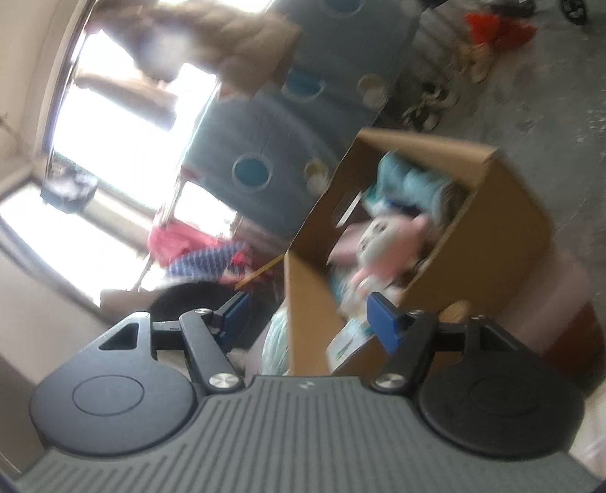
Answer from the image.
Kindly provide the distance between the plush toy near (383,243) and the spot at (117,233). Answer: about 231.9 cm
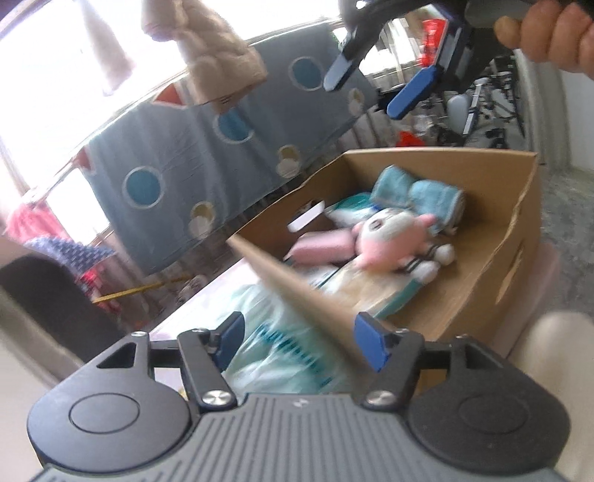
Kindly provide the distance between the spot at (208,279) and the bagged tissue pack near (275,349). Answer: about 138.4 cm
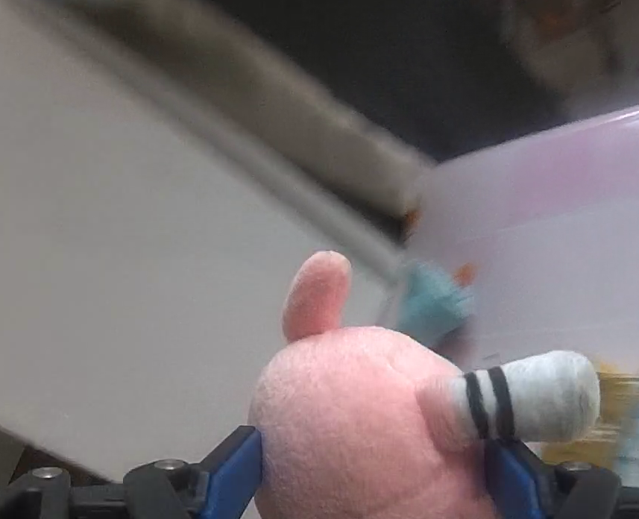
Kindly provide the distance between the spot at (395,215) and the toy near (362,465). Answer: about 52.1 cm
